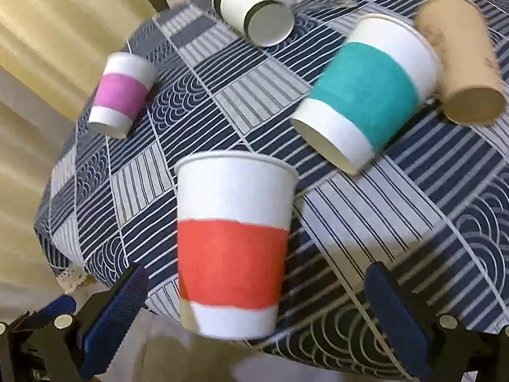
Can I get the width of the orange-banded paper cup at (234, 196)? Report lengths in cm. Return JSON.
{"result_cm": 5.7}
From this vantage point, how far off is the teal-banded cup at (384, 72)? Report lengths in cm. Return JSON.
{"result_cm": 12.6}
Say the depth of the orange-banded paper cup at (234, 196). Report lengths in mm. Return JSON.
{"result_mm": 126}
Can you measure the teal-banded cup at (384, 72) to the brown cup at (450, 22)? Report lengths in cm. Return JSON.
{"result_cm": 8.3}
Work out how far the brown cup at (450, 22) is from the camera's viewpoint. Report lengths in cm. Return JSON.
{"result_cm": 12.1}
